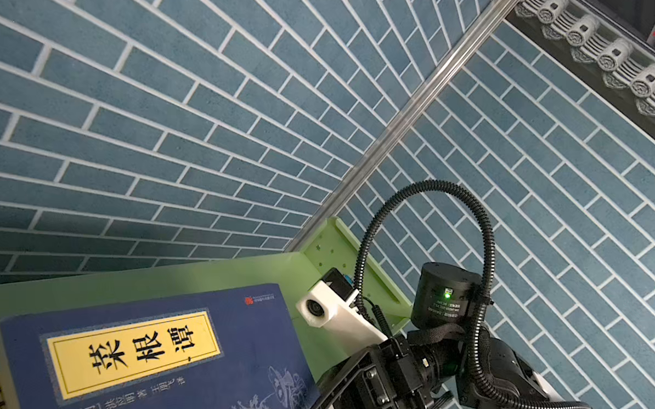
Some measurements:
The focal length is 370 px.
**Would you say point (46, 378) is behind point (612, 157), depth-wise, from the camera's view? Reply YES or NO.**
NO

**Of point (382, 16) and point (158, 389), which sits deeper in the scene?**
point (382, 16)

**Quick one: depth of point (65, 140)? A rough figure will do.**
50 centimetres

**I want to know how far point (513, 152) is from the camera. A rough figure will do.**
78 centimetres

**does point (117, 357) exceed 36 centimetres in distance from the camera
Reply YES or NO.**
NO

